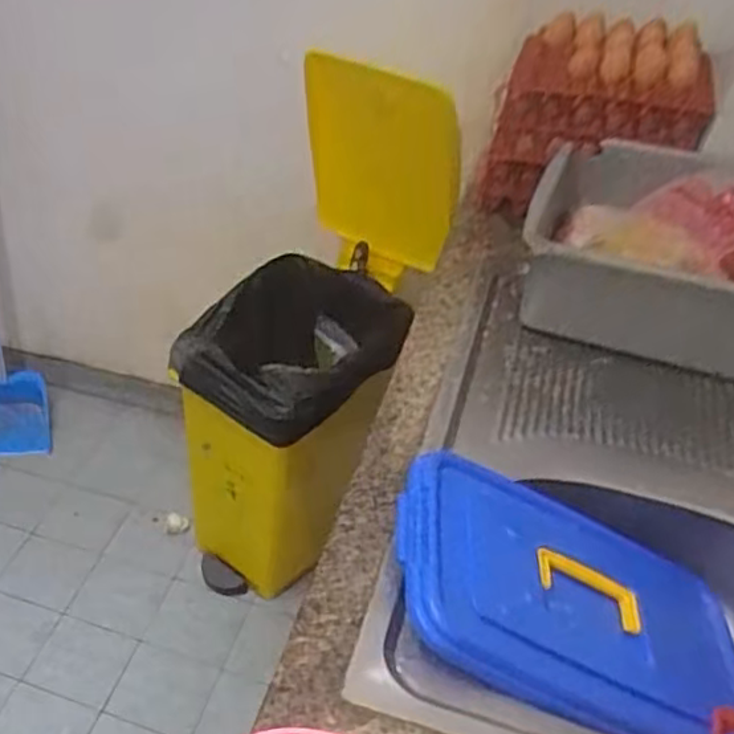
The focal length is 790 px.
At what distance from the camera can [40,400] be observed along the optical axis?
2.172 m

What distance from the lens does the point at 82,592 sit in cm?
170.1

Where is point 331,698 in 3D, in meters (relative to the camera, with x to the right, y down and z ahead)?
(-0.029, 0.301, 0.685)

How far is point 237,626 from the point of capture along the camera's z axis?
1.722 metres

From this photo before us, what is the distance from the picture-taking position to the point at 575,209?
1444mm

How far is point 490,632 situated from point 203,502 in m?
1.125

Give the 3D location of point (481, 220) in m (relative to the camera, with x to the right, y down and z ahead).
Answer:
(0.174, -0.230, 1.552)

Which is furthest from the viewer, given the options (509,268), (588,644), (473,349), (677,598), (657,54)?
(657,54)

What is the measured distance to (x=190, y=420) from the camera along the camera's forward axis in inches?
63.65

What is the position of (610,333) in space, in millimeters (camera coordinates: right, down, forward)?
(325, -27, 1282)

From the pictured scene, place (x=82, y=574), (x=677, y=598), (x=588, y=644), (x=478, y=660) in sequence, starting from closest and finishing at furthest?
1. (x=478, y=660)
2. (x=588, y=644)
3. (x=677, y=598)
4. (x=82, y=574)

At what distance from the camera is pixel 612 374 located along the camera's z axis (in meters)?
1.231

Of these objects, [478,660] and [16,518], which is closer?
[478,660]

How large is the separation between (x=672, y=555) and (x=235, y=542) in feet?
3.408

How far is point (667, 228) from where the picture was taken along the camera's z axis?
52.84 inches

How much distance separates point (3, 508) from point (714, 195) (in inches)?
61.79

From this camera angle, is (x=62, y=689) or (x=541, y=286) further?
(x=62, y=689)

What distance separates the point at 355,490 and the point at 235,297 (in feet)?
2.801

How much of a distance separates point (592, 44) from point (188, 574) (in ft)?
4.189

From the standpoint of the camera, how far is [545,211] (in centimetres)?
142.3

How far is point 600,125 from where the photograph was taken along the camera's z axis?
4.927 feet

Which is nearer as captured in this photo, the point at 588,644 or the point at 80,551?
the point at 588,644

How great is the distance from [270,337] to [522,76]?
59.9 centimetres
